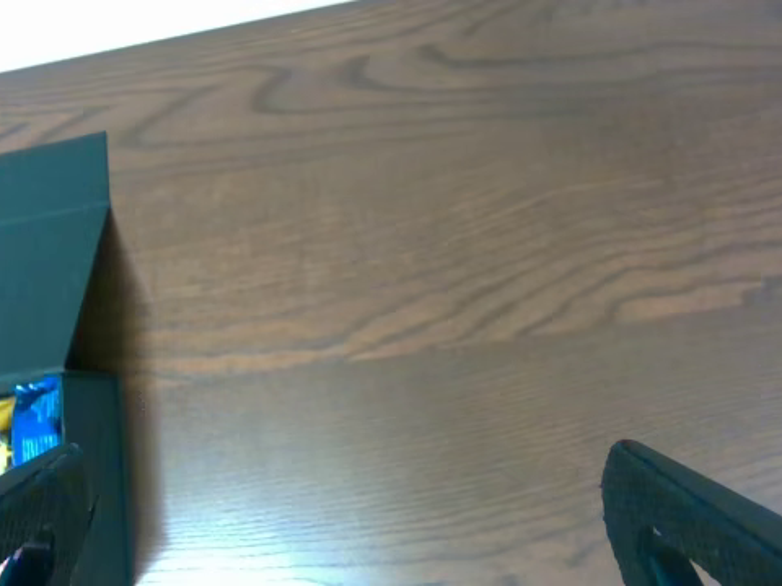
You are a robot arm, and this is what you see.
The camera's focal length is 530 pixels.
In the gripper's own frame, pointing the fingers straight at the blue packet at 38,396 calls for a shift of 23.4 cm left and 17.2 cm down.
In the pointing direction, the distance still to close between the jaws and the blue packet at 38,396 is 26.1 cm.
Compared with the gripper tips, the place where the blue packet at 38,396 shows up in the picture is higher.
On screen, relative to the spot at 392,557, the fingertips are higher.
